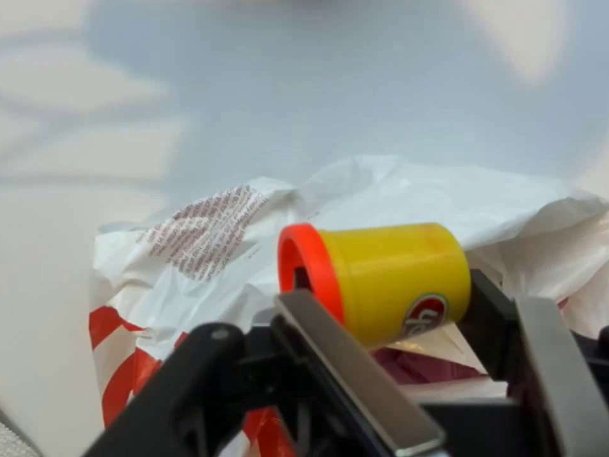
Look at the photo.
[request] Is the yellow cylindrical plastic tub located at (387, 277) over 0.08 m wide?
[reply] Nope.
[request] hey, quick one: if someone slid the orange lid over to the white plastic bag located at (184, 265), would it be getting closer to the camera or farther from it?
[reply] farther
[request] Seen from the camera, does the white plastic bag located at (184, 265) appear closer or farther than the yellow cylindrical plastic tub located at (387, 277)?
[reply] farther
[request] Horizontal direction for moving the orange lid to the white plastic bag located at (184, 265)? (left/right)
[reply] left
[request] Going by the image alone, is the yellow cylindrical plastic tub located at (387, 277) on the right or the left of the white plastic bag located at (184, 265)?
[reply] right
